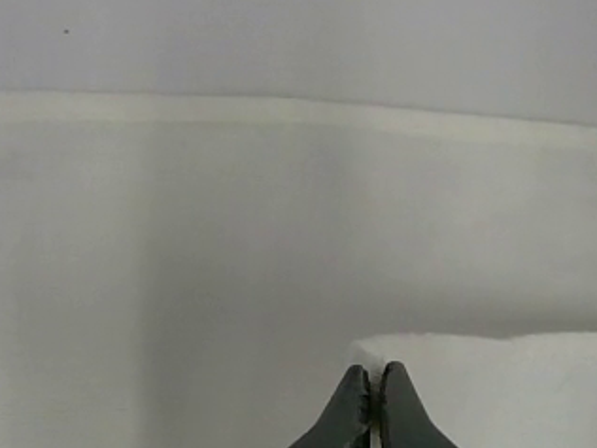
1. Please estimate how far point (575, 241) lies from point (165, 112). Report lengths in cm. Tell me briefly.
As the crow flies, point (575, 241) to point (165, 112) is 16.2 cm.
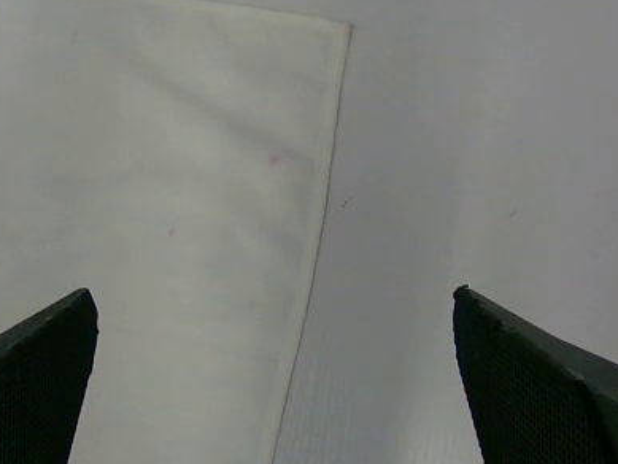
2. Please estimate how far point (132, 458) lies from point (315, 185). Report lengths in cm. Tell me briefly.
As the crow flies, point (132, 458) to point (315, 185) is 21.1 cm.
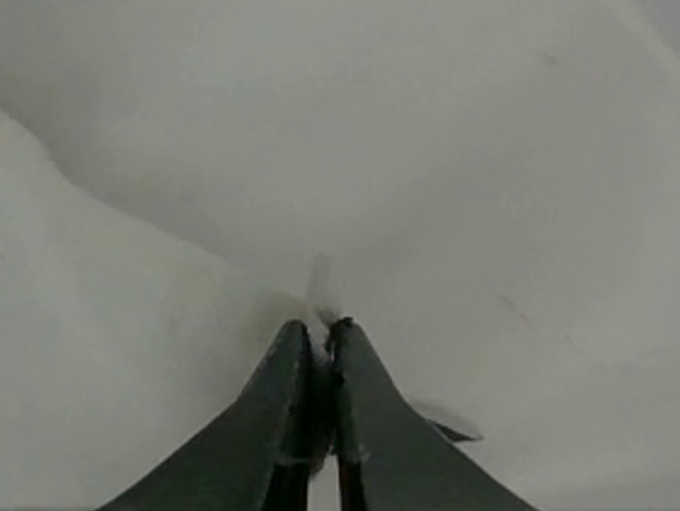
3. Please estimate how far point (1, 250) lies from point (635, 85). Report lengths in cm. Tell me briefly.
As the crow flies, point (1, 250) to point (635, 85) is 19.5 cm.
